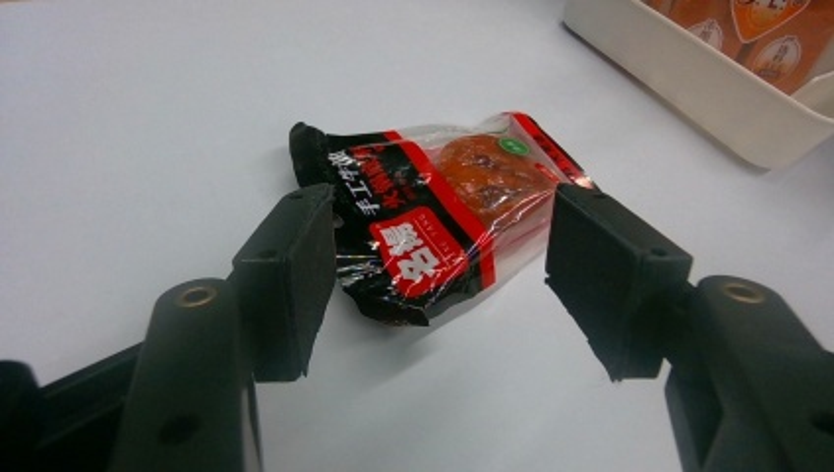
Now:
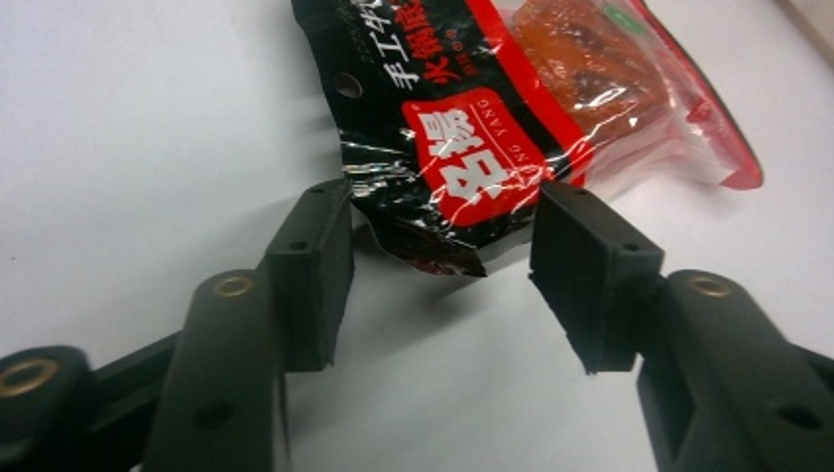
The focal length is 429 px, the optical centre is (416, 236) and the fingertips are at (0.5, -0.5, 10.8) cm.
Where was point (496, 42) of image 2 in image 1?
[427, 175]
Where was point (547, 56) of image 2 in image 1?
[460, 180]
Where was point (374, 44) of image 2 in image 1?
[349, 189]
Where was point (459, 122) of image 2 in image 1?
[407, 231]
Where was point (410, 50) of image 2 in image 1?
[372, 189]
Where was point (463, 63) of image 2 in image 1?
[407, 192]
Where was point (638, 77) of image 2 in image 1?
[525, 183]
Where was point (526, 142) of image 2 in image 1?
[449, 238]
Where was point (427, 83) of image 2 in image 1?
[385, 209]
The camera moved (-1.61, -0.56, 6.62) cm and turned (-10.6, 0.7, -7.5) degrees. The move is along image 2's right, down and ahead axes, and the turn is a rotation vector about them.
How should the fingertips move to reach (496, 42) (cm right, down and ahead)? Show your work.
Match in image 1: (427, 175)
Lens distortion: small
Corrected for the turn = (427, 175) rotated by (10.6, -0.7, 7.5) degrees = (436, 93)
Parallax in x = 436 − 496 = -60 px
Pixels from centre = 436 − 416 = 20 px
Depth = (focal length × move right − pixels from centre × move ahead) ÷ parallax = (429 × (-1.61) − 20 × 6.62) ÷ (-60) = (-690.69 − 132.4) ÷ (-60) = -823.09 ÷ (-60) = 13.7 cm
Right of the camera = (x − centre x) × depth ÷ focal length = (496 − 416) × 13.7 ÷ 429 = 2.6 cm
Down from the camera = (y − centre y) × depth ÷ focal length = (42 − 236) × 13.7 ÷ 429 = -6.2 cm
Offset = (right, down, depth) − fingertips = (2.6, -6.2, 13.7) − (0.5, -0.5, 10.8) = (2.1, -5.7, 2.9) cm
Between the fingers? no
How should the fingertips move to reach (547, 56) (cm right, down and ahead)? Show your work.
Match in image 1: (460, 180)
Lens distortion: small
Corrected for the turn = (460, 180) rotated by (10.6, -0.7, 7.5) degrees = (469, 103)
Parallax in x = 469 − 547 = -78 px
Pixels from centre = 469 − 416 = 53 px
Depth = (focal length × move right − pixels from centre × move ahead) ÷ parallax = (429 × (-1.61) − 53 × 6.62) ÷ (-78) = (-690.69 − 350.86) ÷ (-78) = -1041.55 ÷ (-78) = 13.4 cm
Right of the camera = (x − centre x) × depth ÷ focal length = (547 − 416) × 13.4 ÷ 429 = 4.1 cm
Down from the camera = (y − centre y) × depth ÷ focal length = (56 − 236) × 13.4 ÷ 429 = -5.6 cm
Offset = (right, down, depth) − fingertips = (4.1, -5.6, 13.4) − (0.5, -0.5, 10.8) = (3.6, -5.1, 2.6) cm
Between the fingers? no
